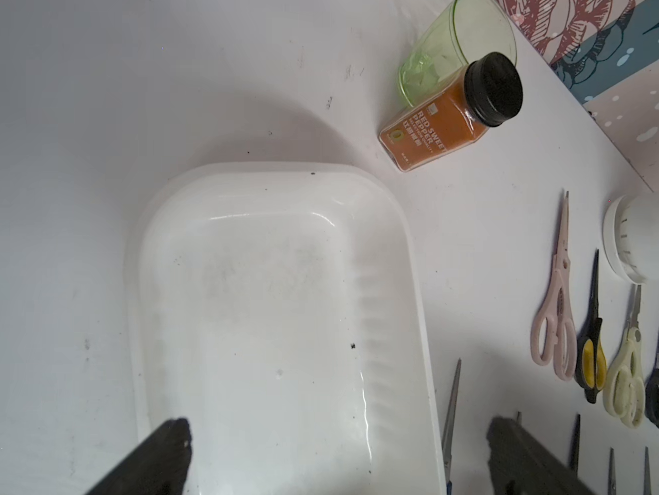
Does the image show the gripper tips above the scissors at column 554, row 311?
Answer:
no
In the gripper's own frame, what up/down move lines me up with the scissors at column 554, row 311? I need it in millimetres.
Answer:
154 millimetres down
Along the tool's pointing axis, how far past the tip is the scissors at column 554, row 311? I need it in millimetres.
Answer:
~249 millimetres
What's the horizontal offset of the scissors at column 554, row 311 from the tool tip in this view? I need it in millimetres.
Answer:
246 millimetres to the right
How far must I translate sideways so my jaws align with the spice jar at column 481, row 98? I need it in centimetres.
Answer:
9.1 centimetres to the right
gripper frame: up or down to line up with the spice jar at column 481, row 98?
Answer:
up
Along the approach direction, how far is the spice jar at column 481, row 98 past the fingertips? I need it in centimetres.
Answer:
~17.0 centimetres
